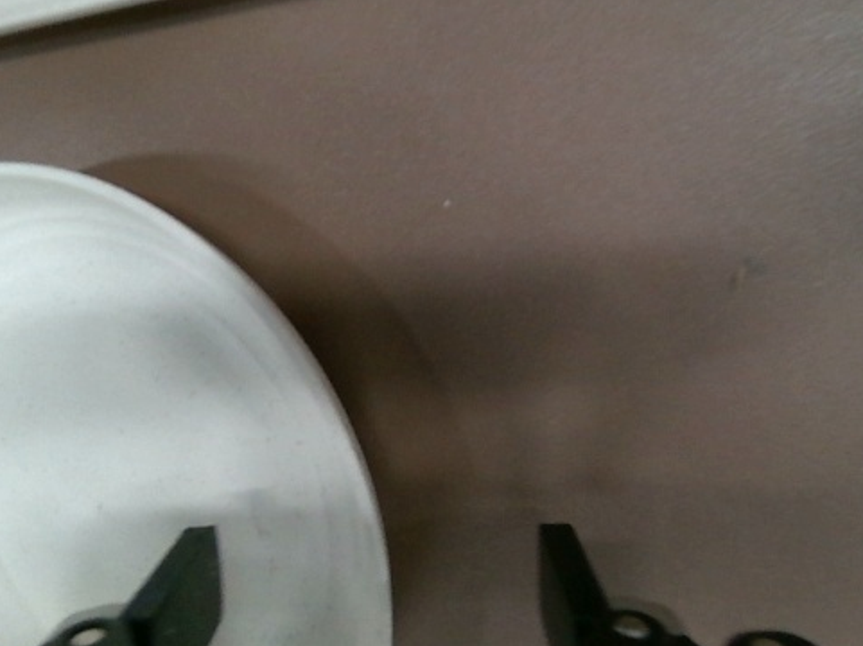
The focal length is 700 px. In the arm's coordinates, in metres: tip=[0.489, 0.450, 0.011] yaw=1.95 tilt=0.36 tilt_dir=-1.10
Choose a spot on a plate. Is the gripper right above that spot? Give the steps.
Plate: at (61, 402)
Spot straight below the gripper: (378, 549)
Gap right in the picture ≈ -0.099 m
Gap up in the picture ≈ 0.027 m
Picture right, in the arm's axes = (cos(yaw), sin(yaw)) = (cos(1.95), sin(1.95)) = (-0.370, 0.929)
Picture up, in the arm's axes = (-sin(yaw), cos(yaw)) = (-0.929, -0.370)
Move = gap right × picture right + gap up × picture up = -0.099 × (-0.370, 0.929) + 0.027 × (-0.929, -0.370) = (0.012, -0.102) m
Target = tip + move = (0.489, 0.450) + (0.012, -0.102) = (0.501, 0.348) m
Length of the move = √(0.012² + (-0.102)²) = 0.103 m
Lined up (within 0.02 m)? 0.103 ≥ 0.02, so no
